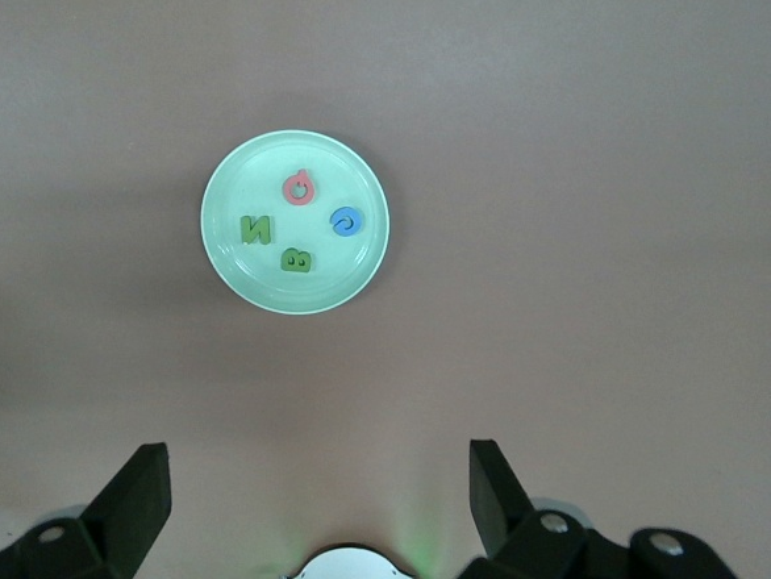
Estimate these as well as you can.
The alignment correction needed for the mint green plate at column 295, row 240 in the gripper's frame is 0.05 m left and 0.04 m up.
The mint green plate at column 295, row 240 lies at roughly 0.56 m from the camera.
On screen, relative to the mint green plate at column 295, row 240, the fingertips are lower.
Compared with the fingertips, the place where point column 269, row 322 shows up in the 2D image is higher.
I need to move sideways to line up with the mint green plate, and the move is 0.05 m left.
